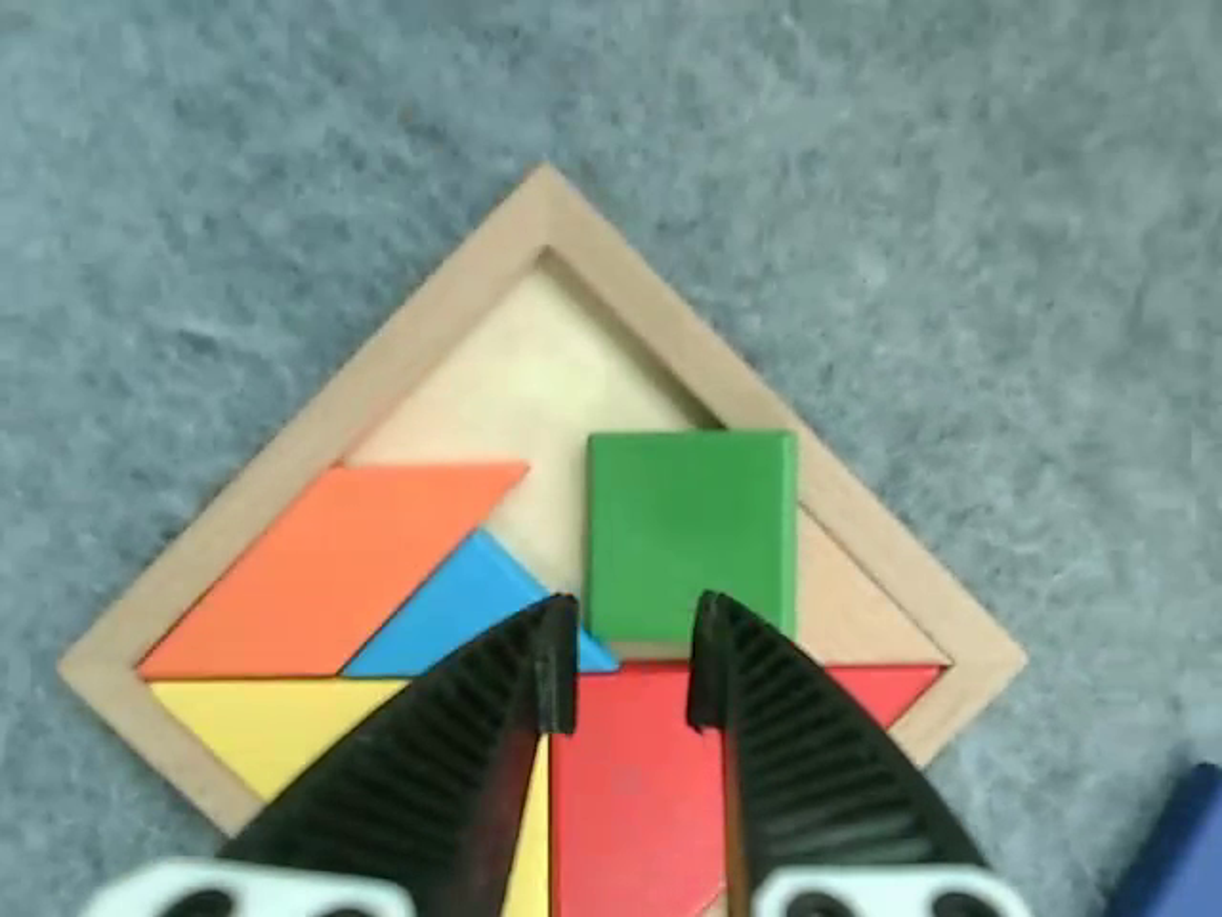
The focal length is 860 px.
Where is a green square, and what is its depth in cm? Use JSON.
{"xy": [694, 511], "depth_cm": 14.5}
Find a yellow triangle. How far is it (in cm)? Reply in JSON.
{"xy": [270, 726], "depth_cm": 14.8}
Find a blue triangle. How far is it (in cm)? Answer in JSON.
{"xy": [478, 587], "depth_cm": 14.9}
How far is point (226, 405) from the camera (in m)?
0.15
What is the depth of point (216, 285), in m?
0.15
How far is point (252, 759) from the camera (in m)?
0.15
